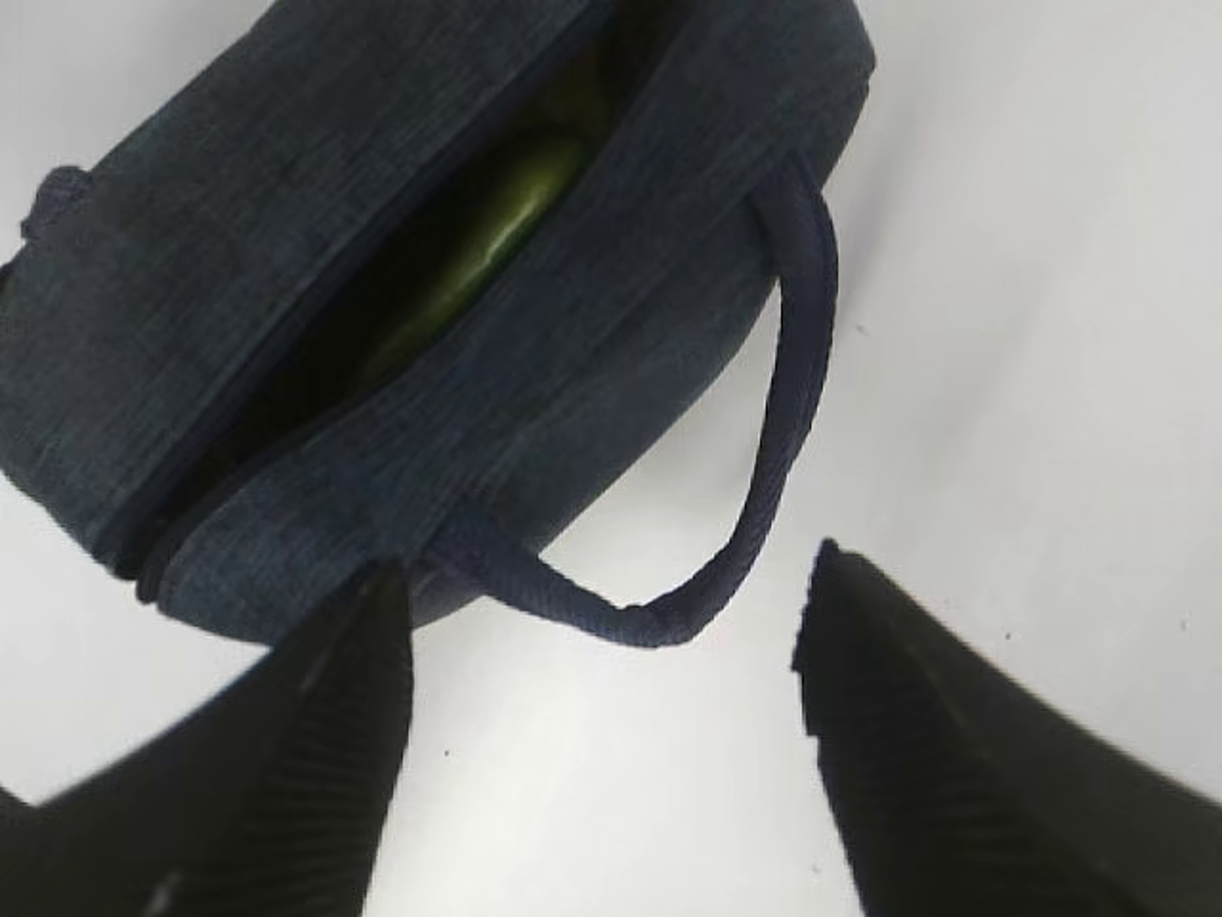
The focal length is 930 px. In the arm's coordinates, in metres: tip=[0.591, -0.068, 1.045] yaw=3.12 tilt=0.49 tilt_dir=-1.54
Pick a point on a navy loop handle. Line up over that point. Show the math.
Navy loop handle: at (482, 554)
Where the gripper would land: (611, 527)
Gap right in the image ≈ -0.027 m
Gap up in the image ≈ 0.002 m
Image right, in the arm's axes = (cos(yaw), sin(yaw)) = (cos(3.12), sin(3.12)) = (-1.000, 0.022)
Image up, in the arm's axes = (-sin(yaw), cos(yaw)) = (-0.022, -1.000)
Move = gap right · image right + gap up · image up = -0.027 · (-1.000, 0.022) + 0.002 · (-0.022, -1.000) = (0.027, -0.003) m
Goal = tip + move = (0.591, -0.068) + (0.027, -0.003) = (0.618, -0.071) m
Length of the move = √(0.027² + (-0.003)²) = 0.027 m
Lined up before the move (within 0.02 m)? 0.027 ≥ 0.02, so no
